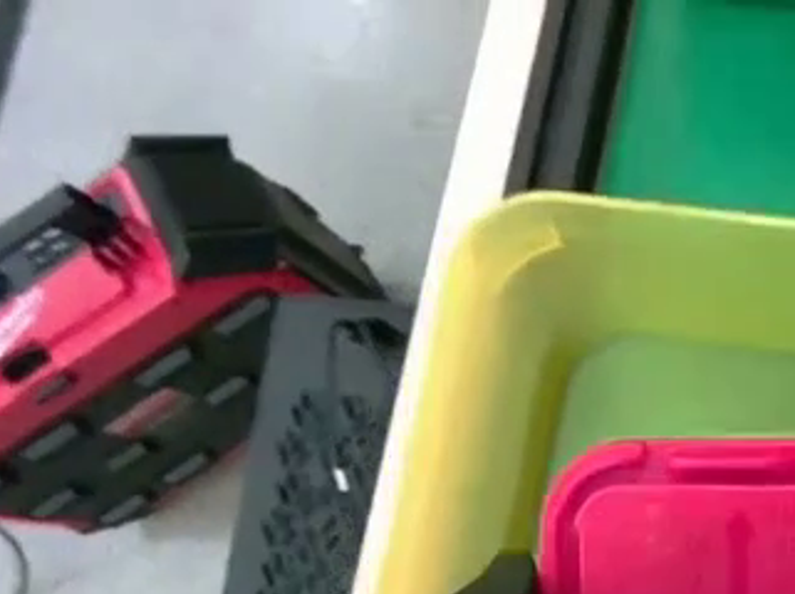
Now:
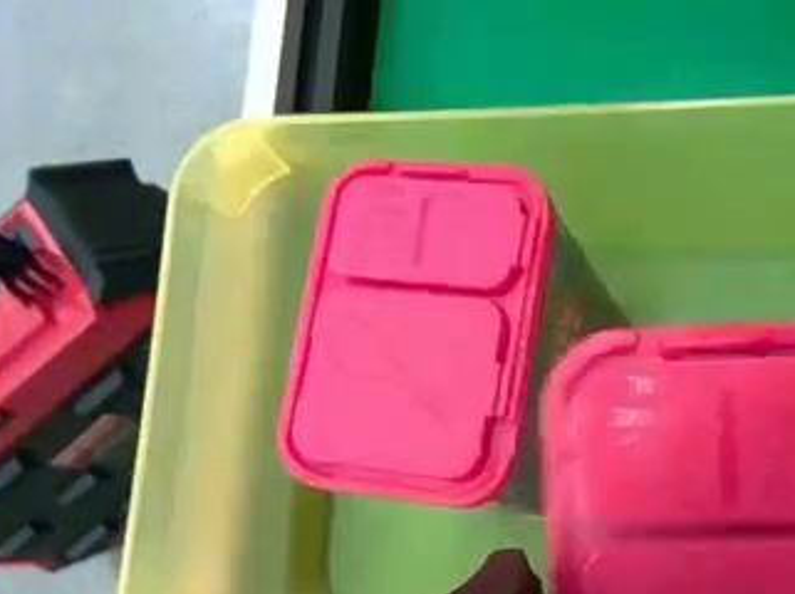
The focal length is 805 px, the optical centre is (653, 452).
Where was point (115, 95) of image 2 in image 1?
[210, 65]
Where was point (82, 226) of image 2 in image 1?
[175, 199]
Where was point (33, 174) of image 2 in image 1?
[132, 142]
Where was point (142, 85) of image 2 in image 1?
[238, 58]
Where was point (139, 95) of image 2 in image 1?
[234, 68]
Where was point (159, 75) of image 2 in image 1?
[256, 51]
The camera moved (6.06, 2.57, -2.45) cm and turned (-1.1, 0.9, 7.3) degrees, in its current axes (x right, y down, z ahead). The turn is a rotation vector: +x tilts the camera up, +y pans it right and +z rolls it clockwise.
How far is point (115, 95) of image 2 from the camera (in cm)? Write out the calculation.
Match in image 1: (210, 65)
Lens distortion: too large to triangulate
Estimated depth: about 132.9 cm
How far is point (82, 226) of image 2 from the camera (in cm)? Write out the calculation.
Match in image 1: (175, 199)
Lens distortion: small
With the camera's turn undone = (175, 199) rotated by (1.1, -0.9, -7.3) degrees = (125, 244)
Parallax in x = 125 - 82 = 43 px
Pixels from centre = 125 - 653 = -528 px
Depth = (focal length * move right - pixels from centre * move ahead) / parallax = (805 * 6.06 - (-528) * (-2.45)) / 43 = (4878.3 - 1293.6) / 43 = 3584.7 / 43 = 83.4 cm
